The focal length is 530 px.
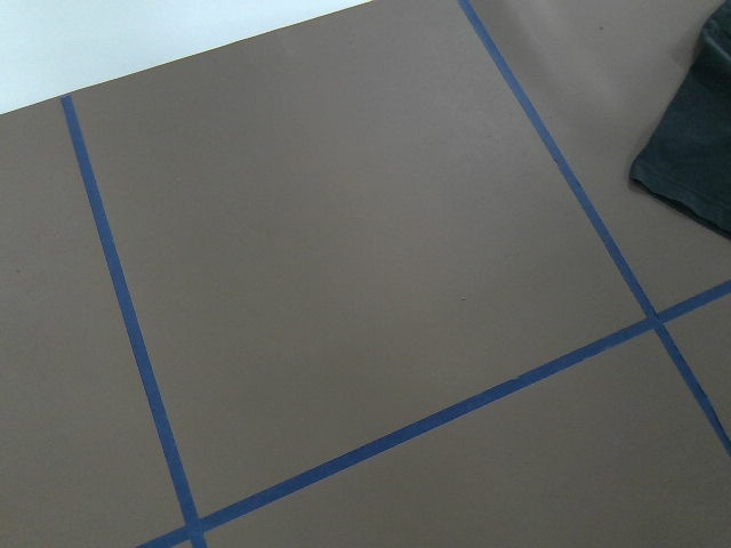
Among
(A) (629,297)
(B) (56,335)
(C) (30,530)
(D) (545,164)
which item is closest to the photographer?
(C) (30,530)

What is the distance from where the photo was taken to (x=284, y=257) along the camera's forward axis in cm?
45.2

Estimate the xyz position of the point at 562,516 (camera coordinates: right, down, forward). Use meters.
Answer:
(0.147, 0.180, 0.398)

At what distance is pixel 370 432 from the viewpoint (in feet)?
1.35

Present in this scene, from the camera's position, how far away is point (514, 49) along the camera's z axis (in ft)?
1.74

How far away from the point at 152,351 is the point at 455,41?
0.41 metres

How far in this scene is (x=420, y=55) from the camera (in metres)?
0.52

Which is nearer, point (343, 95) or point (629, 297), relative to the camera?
point (629, 297)

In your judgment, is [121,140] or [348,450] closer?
[348,450]

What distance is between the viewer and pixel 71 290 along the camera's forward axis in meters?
0.43

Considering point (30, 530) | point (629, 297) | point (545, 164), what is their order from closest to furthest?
1. point (30, 530)
2. point (629, 297)
3. point (545, 164)

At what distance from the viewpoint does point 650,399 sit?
1.406ft

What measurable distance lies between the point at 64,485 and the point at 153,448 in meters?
0.07

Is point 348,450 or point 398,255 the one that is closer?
point 348,450

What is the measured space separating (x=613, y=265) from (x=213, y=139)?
37.4 cm

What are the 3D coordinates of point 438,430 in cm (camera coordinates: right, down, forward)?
(5.6, 12.0, 41.3)

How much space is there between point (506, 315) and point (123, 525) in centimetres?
33.3

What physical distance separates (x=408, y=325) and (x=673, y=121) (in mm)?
333

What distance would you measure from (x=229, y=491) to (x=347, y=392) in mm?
113

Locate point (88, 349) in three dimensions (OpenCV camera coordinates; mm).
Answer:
(-220, 58, 420)

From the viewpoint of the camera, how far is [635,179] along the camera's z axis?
19.23 inches

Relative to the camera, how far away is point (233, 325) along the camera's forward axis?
43.1 cm

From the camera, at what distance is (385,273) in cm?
45.1
